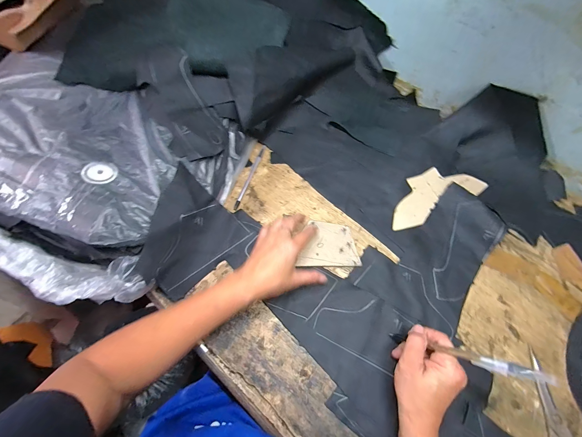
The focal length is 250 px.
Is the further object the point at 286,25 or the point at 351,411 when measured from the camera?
the point at 286,25

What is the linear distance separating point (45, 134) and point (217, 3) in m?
0.338

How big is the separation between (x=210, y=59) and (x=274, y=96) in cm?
11.5

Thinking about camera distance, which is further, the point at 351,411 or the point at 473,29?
the point at 473,29

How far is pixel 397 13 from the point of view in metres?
0.475

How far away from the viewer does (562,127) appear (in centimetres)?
42.7

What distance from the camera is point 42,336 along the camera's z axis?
0.699 metres

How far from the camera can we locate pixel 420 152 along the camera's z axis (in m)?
0.473

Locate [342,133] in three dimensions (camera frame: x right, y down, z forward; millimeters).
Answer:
(102, -167, 503)

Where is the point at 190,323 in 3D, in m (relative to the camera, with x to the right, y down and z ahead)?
(-0.117, 0.122, 0.297)

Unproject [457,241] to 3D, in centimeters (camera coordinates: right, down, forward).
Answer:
(27.3, 3.8, 41.8)

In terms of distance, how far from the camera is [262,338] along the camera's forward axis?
1.160 feet

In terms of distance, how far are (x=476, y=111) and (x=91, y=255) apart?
0.652 meters

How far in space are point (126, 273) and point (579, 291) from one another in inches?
25.81

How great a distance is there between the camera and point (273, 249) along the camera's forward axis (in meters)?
0.335

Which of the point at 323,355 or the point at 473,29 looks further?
the point at 473,29

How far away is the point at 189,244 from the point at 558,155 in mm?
649

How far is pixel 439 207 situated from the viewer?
436 mm

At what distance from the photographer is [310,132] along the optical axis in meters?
0.509

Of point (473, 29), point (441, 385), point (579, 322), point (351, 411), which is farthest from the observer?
point (473, 29)

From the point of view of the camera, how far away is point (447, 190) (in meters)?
0.438

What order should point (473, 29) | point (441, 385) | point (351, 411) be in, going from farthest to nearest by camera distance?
point (473, 29), point (351, 411), point (441, 385)

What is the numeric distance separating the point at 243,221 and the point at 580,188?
61.2 cm
